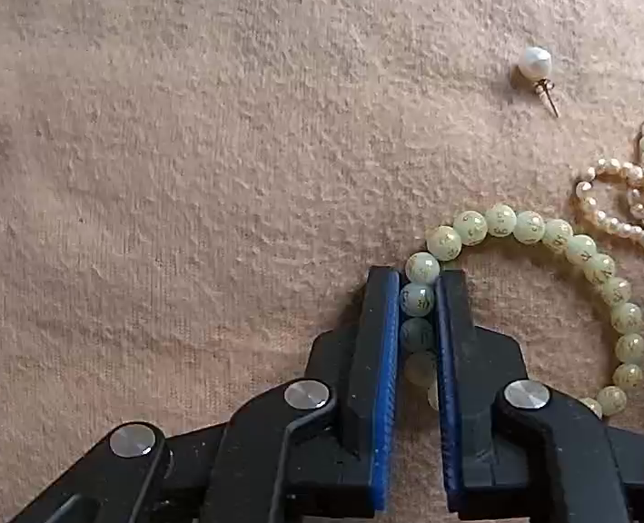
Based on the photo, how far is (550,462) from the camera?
0.06 meters

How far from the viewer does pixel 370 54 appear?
0.417ft

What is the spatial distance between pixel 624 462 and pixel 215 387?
0.08 meters

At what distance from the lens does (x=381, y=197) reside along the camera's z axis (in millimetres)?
124

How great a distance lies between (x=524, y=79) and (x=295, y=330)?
0.280 ft

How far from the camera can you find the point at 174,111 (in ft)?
0.39

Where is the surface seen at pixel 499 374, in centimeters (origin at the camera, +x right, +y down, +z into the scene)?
(2.7, 1.9, 8.5)

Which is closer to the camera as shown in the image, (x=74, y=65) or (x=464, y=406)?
(x=464, y=406)

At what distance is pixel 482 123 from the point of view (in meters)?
0.13

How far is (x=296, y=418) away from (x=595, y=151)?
10.6cm

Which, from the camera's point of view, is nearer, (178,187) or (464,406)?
(464,406)

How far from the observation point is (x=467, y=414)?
0.08 m

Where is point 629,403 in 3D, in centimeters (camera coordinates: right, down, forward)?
(7.6, 4.0, 12.6)

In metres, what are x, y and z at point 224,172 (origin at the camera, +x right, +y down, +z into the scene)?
(-0.021, -0.019, 0.120)

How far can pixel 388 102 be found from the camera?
0.415 ft

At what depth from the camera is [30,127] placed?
114 millimetres

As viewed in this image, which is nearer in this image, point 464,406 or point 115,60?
point 464,406

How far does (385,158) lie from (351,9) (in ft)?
0.13

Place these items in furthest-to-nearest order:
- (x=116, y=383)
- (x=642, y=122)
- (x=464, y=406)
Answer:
(x=642, y=122) > (x=116, y=383) > (x=464, y=406)

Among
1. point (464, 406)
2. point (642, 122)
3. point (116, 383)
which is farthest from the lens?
point (642, 122)

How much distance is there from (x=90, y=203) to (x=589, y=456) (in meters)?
0.10

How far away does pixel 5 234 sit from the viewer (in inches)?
4.38
